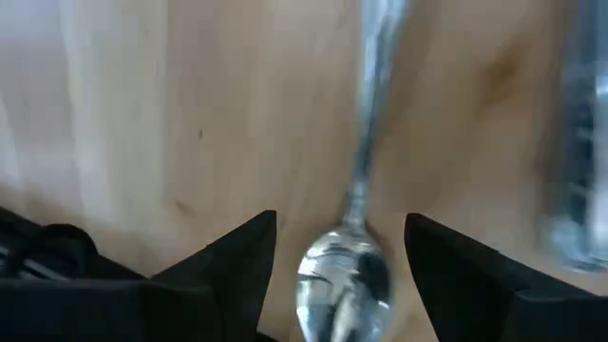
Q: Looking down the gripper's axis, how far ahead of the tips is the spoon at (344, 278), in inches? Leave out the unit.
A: 0.6
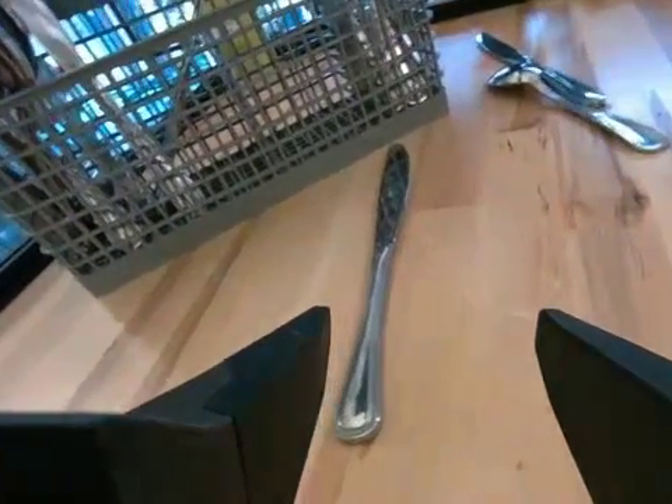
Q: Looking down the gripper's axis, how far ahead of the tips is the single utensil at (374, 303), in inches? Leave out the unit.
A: 4.8
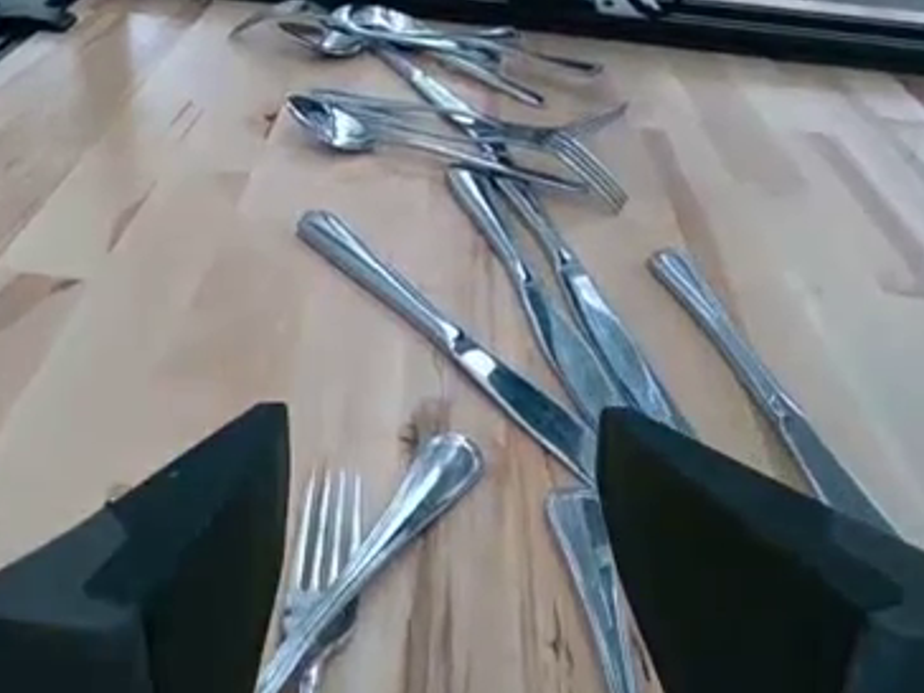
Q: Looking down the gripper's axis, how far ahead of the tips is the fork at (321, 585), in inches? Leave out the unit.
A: 3.7
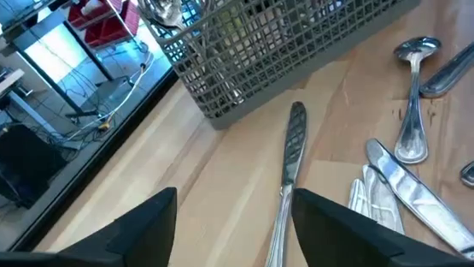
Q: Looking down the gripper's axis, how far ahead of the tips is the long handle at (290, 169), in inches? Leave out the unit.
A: 6.0
